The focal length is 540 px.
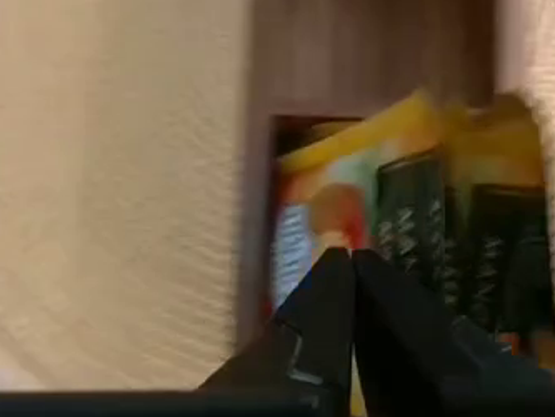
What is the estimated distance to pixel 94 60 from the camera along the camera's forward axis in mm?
201

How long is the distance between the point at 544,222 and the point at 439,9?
0.355 feet

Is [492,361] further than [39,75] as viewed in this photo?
No

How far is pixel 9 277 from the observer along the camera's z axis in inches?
7.73

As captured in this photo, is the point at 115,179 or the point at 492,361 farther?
the point at 115,179

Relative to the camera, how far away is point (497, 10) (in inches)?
5.88

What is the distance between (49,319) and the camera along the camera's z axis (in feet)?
0.64

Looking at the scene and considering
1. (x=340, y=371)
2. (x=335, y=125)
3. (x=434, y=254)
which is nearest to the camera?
(x=340, y=371)

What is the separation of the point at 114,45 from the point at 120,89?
1.7 cm

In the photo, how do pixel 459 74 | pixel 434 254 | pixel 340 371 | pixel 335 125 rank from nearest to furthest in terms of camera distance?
pixel 340 371 → pixel 434 254 → pixel 335 125 → pixel 459 74

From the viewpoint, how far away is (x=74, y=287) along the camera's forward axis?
195 millimetres

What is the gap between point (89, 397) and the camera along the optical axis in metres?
0.04

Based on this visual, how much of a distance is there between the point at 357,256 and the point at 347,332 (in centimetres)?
3.1

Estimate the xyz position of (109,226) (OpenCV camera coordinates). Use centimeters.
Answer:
(-5.9, 0.6, 19.6)

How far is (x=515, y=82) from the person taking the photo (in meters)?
0.14

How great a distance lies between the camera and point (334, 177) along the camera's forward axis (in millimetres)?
129

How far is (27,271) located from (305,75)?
0.12m

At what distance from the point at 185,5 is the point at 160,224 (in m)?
0.08

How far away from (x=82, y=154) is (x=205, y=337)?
0.259 feet

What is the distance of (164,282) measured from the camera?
19.3 cm

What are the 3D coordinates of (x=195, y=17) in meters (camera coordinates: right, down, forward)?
(-0.030, -0.071, 0.200)

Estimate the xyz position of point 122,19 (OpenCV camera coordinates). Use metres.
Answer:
(-0.057, -0.070, 0.201)

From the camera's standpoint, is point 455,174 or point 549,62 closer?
point 455,174
